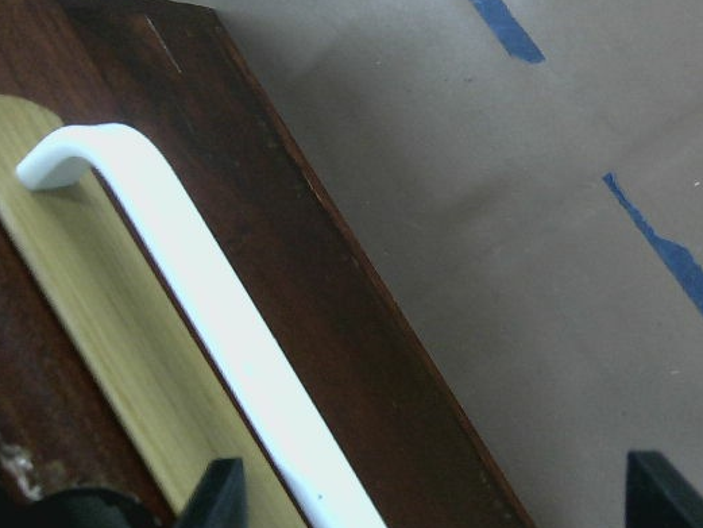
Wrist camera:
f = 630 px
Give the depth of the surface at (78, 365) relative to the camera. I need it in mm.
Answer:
About 148 millimetres.
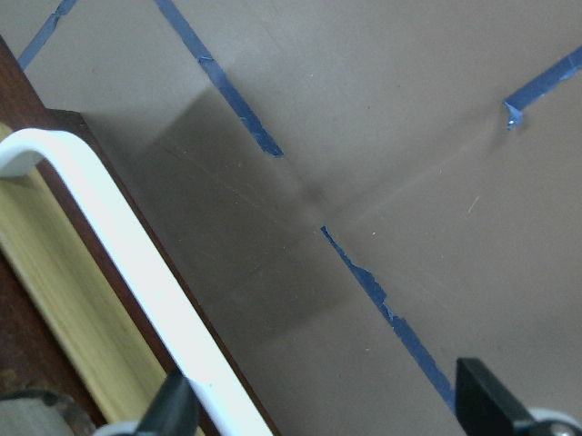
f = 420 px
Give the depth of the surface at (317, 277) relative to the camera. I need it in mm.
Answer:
About 278 millimetres.
